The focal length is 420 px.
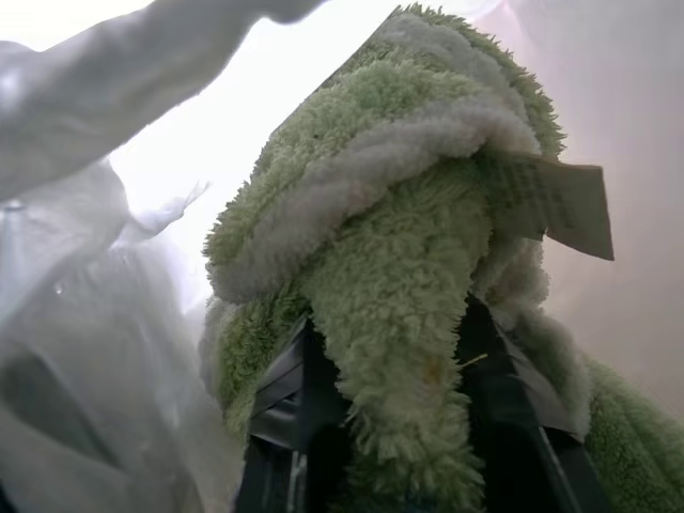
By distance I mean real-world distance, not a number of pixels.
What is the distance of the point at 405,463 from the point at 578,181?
0.048 m

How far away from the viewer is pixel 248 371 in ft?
0.297

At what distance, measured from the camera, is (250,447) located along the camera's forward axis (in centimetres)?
6.0

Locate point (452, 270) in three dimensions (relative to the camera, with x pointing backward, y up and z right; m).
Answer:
(-0.063, -0.002, 0.017)

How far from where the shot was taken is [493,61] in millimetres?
80

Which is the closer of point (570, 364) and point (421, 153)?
point (421, 153)

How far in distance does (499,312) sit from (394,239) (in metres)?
0.045

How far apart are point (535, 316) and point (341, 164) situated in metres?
0.059

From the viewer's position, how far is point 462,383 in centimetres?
6.1

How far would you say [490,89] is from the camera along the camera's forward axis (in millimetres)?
74

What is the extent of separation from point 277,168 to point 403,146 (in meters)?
0.022

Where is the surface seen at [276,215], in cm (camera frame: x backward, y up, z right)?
(-7.0, 0.7, -1.0)

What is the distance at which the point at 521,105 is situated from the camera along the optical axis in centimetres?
8.4

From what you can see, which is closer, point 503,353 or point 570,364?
point 503,353

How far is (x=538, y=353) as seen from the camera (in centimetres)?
9.1

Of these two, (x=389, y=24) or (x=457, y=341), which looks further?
(x=389, y=24)

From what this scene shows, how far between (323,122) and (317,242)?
21 mm

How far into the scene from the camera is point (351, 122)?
70mm

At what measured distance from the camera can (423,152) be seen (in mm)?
66

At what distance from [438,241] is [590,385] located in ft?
0.201

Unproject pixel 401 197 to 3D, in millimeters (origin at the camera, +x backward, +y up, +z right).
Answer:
(-66, 9, 10)
